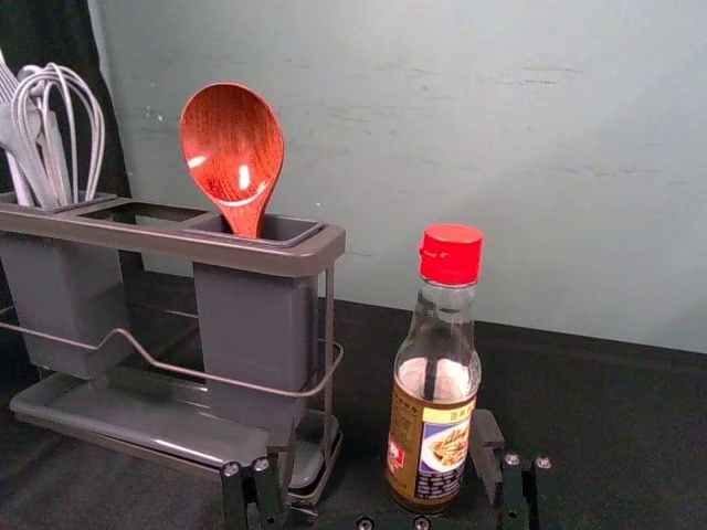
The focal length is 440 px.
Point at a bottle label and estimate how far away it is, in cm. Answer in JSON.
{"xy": [428, 436], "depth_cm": 22.8}
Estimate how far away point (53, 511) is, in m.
0.25
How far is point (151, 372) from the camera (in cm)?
38.2
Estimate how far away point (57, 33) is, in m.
0.73
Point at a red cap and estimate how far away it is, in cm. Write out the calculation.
Pixel: (450, 251)
Endpoints: (420, 251), (481, 257)
Span in pixels = sqrt((481 - 420)^2 + (257 - 251)^2) = 61 px
Physical span: about 2.9 cm
Depth = focal length * physical span / span in pixels = 440 * 2.9 / 61 = 20.9 cm
